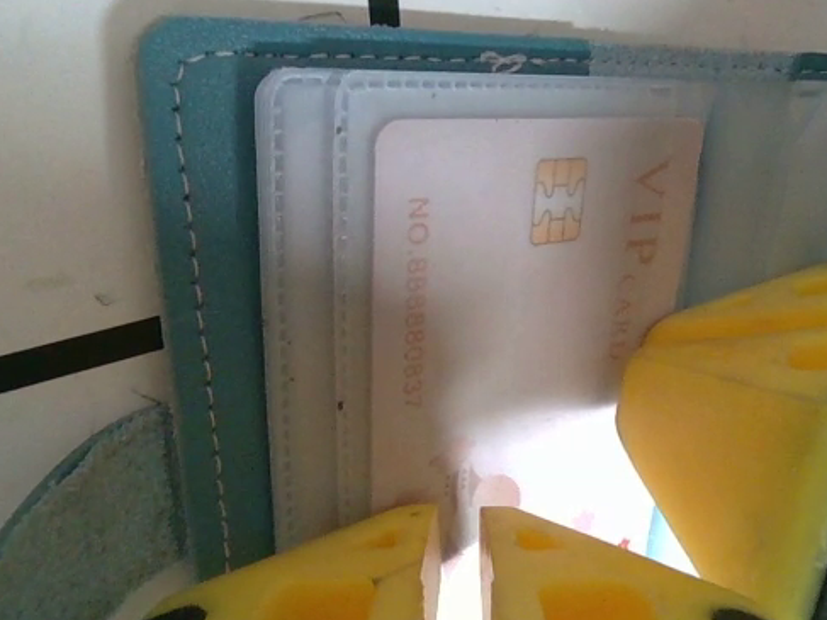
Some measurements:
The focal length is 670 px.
Prompt: Moving the card holder seen at column 189, row 306 toward the credit card seen at column 503, row 330: is that a move to the left or to the right in this view?
Response: Right.

Prompt: Based on this camera view, which vertical direction (up or down) moves the gripper toward the credit card seen at column 503, row 330?
Response: Up.

